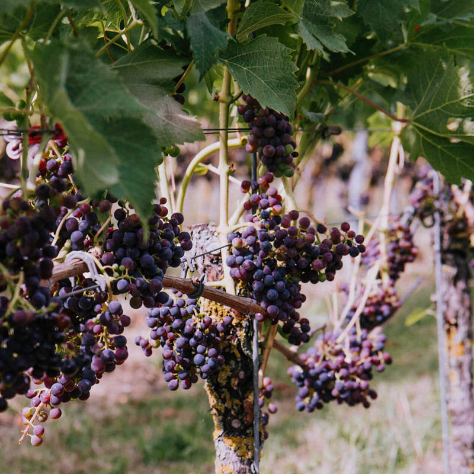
Prompt: Tell me how far into the scene the vine leaf at <98, 122> sits, measured from the camera. Report lengths in cm. Leave out the unit.
Response: 64.7

Prompt: Compute the norm of the vector from the grape stem at <167, 283> to the vine leaf at <98, 122>. Report lengths in cm. Leave out the unit.
Response: 23.4

Prompt: At what distance from the camera does the grape stem at <167, 283> appear (cm)? Leave out the unit.
Response: 82.1

Prompt: How far back from the spot at pixel <87, 96> is the spot at pixel <76, 224> along the optical axis (cm)? Leave out the unit.
Response: 11.7

Prompt: If I'm looking through this camera, how far away is the spot at pixel <210, 335> (cm)? Leave out the unit.
Response: 91.1

Prompt: Compute the depth of the spot at pixel <259, 52> in camera coordinates. Report lengths in cm. Leave out the unit.
Response: 85.1

